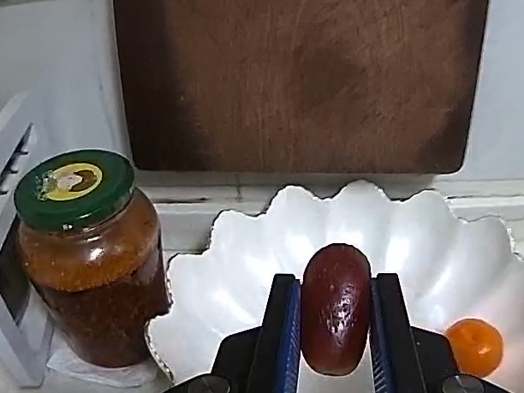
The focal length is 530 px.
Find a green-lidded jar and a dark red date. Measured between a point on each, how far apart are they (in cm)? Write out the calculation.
Green-lidded jar: pixel (92, 254), depth ≈ 29.5 cm
Dark red date: pixel (336, 307), depth ≈ 11.4 cm
Difference across the image ≈ 15.1 cm
Depth difference = 29.5 − 11.4 = 18.1 cm
Total distance = √(difference across the image² + depth difference²) = √(15.1² + 18.1²) = 23.6 cm
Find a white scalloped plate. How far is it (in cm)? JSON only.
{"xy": [426, 250], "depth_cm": 43.5}
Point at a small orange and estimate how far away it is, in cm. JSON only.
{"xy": [475, 346], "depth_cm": 33.2}
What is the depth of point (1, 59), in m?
0.375
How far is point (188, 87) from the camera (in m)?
0.374
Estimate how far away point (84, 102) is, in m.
0.404
